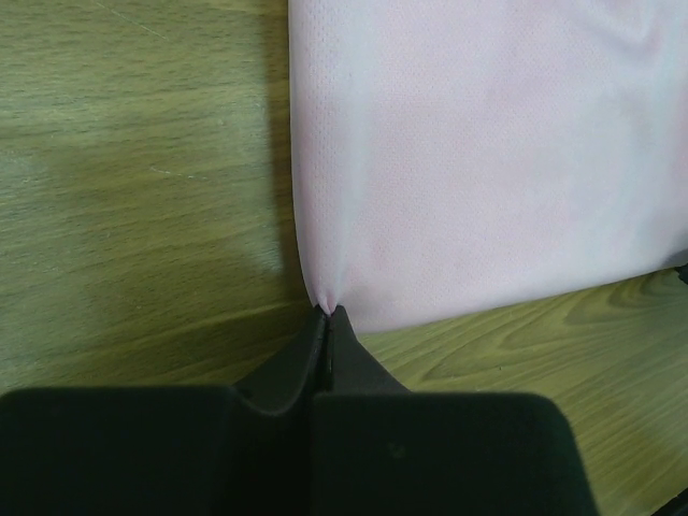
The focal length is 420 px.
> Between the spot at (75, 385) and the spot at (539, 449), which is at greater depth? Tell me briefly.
the spot at (75, 385)
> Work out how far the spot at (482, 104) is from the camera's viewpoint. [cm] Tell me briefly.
Roughly 16 cm from the viewpoint.
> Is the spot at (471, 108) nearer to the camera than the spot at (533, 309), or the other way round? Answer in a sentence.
The spot at (471, 108) is the nearer one.
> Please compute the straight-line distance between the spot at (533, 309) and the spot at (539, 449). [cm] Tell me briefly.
Around 19 cm, point to point.
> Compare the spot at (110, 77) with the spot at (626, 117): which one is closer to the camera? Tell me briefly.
Looks like the spot at (110, 77).
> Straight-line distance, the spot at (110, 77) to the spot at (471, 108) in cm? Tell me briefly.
12 cm
